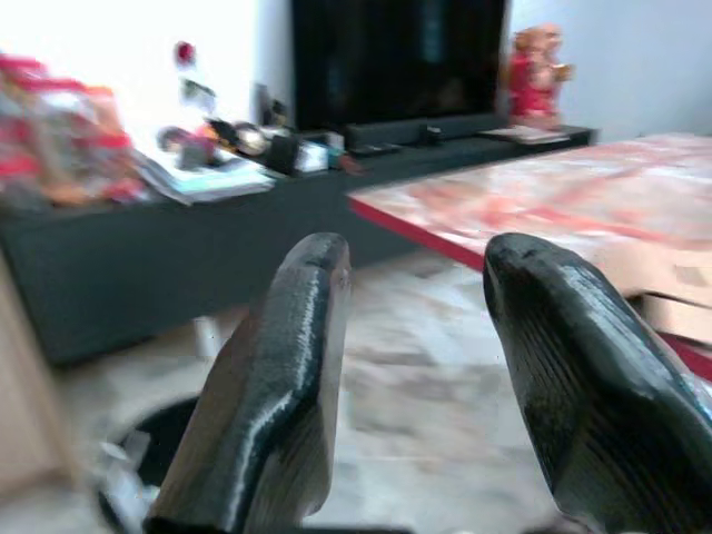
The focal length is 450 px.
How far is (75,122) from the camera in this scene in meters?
1.008

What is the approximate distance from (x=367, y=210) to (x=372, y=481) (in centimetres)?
72.5

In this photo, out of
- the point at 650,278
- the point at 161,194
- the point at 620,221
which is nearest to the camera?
the point at 650,278

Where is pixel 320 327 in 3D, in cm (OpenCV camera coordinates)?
(-0.4, 1.0, 6.3)

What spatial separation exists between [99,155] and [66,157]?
0.244 ft

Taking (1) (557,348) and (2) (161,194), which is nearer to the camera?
(1) (557,348)

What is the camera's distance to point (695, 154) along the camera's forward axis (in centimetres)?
86.1

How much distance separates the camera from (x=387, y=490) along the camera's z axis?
991 millimetres

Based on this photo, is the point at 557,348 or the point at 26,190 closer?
the point at 557,348

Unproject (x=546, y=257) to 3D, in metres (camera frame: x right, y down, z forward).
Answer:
(0.034, 0.000, 0.077)

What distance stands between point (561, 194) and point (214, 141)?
90.0cm

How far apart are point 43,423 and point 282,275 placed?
1.084 metres

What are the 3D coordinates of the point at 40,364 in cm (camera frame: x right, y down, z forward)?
(-63.8, 22.3, 93.1)

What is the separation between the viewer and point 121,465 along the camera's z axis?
28.84 inches

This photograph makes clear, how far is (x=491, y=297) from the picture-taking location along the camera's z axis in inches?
3.72

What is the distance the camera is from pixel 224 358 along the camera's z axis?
6.3 centimetres

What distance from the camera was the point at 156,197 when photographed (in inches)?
42.41

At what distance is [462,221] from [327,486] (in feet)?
1.495

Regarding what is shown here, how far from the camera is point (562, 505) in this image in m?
0.070

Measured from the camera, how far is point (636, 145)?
35.99 inches

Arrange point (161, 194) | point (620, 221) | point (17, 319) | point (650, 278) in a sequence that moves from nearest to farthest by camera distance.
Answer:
point (650, 278) → point (620, 221) → point (17, 319) → point (161, 194)

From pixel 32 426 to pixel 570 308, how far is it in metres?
1.116

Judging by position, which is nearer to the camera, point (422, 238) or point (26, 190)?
point (422, 238)
